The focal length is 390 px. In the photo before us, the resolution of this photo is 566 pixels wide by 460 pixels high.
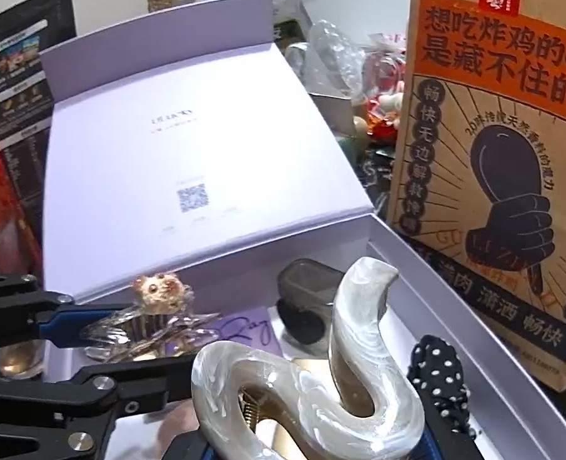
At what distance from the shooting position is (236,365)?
9.7cm

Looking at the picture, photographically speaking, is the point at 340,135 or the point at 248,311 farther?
the point at 340,135

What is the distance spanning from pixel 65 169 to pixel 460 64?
27.6 centimetres

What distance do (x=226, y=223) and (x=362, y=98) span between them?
9.73 inches

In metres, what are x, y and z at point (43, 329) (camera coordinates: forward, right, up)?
(0.133, -0.100, -0.035)

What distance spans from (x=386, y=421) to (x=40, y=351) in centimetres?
26.0

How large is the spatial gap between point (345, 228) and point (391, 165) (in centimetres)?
20.6

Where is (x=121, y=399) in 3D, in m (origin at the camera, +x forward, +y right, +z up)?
(0.108, -0.054, -0.052)

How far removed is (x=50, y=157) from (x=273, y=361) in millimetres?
276

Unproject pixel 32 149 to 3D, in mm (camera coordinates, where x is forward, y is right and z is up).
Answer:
(328, -256, 93)

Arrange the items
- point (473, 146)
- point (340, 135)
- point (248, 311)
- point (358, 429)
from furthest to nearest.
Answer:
point (340, 135) > point (248, 311) > point (473, 146) > point (358, 429)

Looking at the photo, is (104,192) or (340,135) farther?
(340,135)

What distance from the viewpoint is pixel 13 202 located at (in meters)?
0.30

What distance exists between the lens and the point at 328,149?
27.7cm

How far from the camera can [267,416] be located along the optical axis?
100mm

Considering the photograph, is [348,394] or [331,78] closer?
[348,394]

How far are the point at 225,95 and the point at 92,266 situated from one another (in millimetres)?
172

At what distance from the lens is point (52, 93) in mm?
308

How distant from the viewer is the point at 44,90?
1.018ft

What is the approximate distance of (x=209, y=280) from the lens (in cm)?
23.7

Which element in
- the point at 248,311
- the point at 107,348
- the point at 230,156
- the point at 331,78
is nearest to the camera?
the point at 107,348

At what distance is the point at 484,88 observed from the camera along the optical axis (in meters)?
0.16

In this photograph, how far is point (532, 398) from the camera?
0.430 ft
